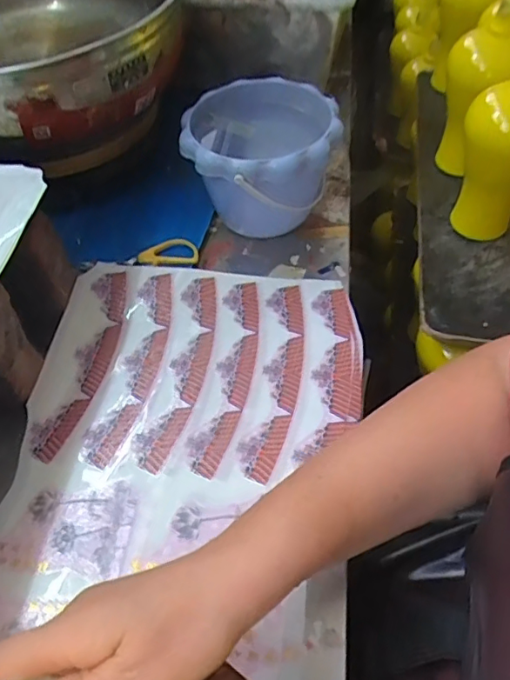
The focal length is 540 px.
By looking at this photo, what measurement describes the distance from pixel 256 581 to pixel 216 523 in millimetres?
143

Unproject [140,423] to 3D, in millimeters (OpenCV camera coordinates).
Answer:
(-97, 71, 454)

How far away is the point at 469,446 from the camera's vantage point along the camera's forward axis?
1.025 ft

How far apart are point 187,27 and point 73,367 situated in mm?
388

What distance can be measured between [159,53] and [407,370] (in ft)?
2.501

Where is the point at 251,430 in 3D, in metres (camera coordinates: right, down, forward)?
(-0.003, 0.075, 0.446)

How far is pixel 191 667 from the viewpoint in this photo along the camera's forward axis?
23.9 centimetres

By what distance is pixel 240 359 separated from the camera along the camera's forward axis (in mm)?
490

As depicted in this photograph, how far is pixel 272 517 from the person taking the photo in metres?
0.282

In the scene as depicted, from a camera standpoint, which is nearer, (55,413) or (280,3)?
(55,413)

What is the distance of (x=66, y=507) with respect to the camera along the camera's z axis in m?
0.413

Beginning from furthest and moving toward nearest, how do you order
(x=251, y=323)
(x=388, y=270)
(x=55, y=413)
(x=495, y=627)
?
(x=388, y=270) → (x=251, y=323) → (x=55, y=413) → (x=495, y=627)

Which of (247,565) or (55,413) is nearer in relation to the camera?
(247,565)

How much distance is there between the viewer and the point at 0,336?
0.405 metres

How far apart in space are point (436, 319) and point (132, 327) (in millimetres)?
330

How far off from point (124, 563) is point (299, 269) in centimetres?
31.8

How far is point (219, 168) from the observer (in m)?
0.485

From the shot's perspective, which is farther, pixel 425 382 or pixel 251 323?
pixel 251 323

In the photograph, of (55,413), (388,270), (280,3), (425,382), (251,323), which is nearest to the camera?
(425,382)

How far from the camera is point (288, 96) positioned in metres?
0.553

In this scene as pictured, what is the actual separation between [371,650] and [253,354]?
24.8cm

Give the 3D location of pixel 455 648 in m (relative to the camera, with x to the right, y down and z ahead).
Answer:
(0.108, 0.166, 0.290)

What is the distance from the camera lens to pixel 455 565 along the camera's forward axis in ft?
1.167
